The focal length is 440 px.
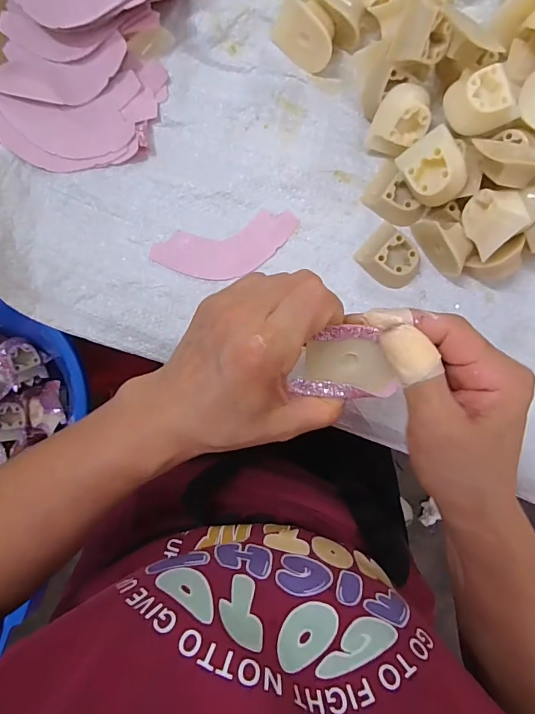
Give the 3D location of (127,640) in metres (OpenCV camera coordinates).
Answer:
(-0.062, 0.126, 0.196)

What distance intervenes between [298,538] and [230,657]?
0.100 m

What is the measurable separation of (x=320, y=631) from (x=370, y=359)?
141mm

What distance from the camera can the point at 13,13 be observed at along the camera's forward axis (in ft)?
1.118

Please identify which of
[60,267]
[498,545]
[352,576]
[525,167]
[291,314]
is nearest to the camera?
[291,314]

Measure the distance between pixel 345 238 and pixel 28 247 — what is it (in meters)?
0.255

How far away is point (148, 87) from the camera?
0.351m

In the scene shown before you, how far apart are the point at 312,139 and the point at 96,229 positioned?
7.54 inches

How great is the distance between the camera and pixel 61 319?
0.351 metres

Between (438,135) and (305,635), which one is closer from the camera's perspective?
(305,635)

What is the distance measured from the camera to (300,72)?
35.7cm

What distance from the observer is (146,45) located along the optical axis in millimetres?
341

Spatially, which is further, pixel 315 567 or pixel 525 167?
pixel 525 167

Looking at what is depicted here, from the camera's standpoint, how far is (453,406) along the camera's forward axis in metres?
0.217

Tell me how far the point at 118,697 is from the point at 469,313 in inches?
13.56

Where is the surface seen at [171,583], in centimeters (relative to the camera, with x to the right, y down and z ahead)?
(-4.8, 11.4, 22.3)

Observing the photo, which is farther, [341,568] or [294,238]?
[294,238]

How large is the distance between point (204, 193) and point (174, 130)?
58 millimetres

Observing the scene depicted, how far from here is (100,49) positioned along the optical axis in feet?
1.092

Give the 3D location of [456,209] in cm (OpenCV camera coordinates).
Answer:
(14.9, -11.6, 34.7)

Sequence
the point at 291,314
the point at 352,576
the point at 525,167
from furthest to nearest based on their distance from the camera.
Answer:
the point at 525,167
the point at 352,576
the point at 291,314

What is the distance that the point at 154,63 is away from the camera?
1.138ft

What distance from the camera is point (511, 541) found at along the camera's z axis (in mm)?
234
